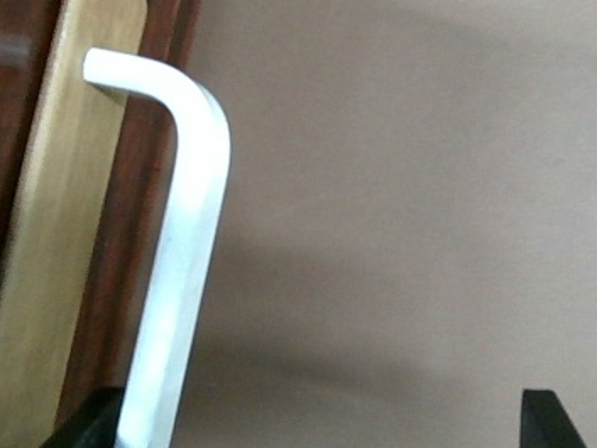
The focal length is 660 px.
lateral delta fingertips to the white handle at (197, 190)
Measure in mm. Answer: 23 left
